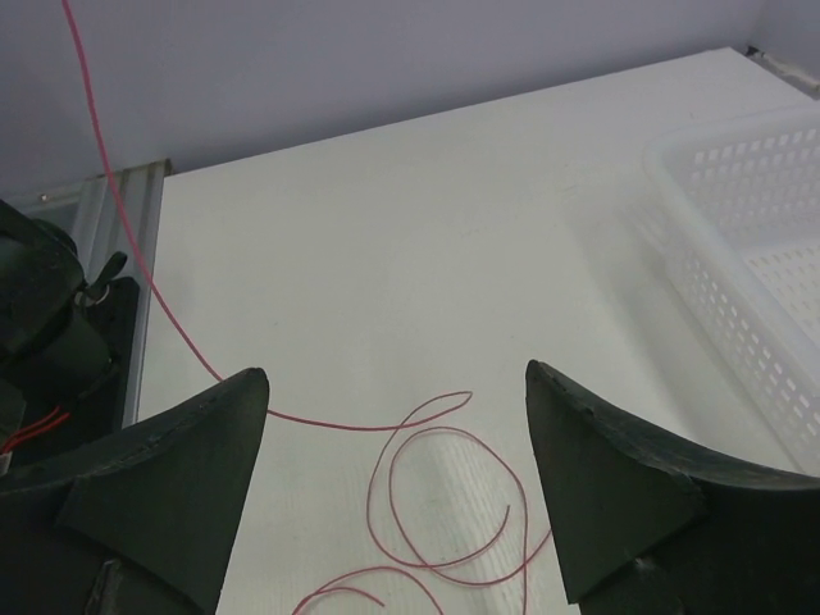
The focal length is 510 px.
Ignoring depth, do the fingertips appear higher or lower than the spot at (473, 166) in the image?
lower
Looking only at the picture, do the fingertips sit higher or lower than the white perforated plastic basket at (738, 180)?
lower
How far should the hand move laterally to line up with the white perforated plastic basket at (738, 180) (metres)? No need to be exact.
right: 0.24 m
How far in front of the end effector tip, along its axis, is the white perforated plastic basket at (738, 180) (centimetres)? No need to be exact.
22 cm
